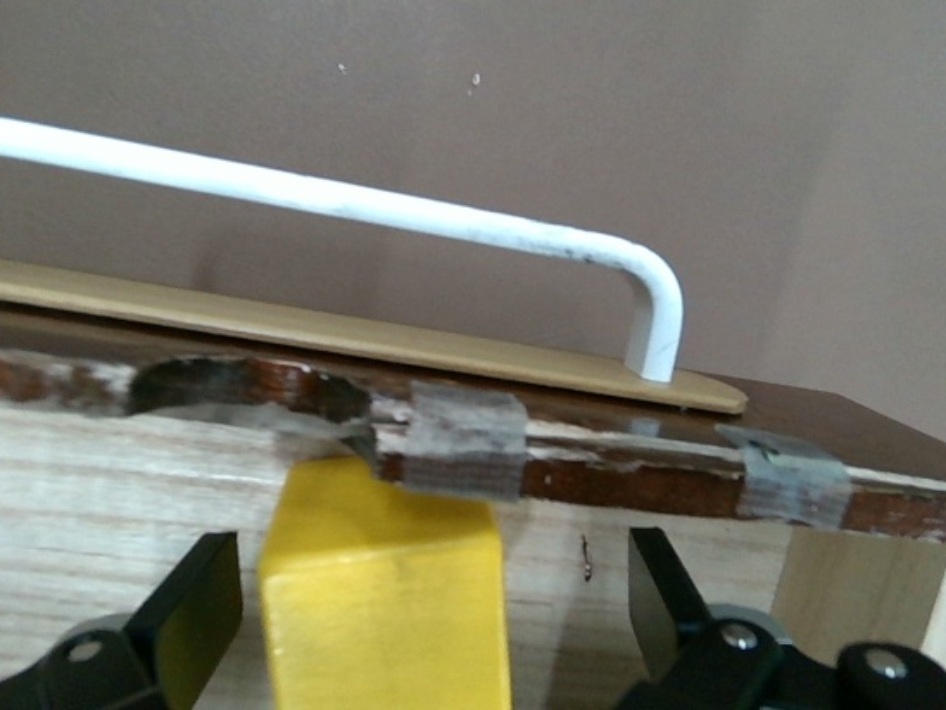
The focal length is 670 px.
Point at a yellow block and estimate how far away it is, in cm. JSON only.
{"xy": [380, 576], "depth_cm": 13.1}
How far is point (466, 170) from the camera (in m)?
0.281
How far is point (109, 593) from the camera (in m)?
0.177
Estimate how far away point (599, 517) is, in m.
0.193
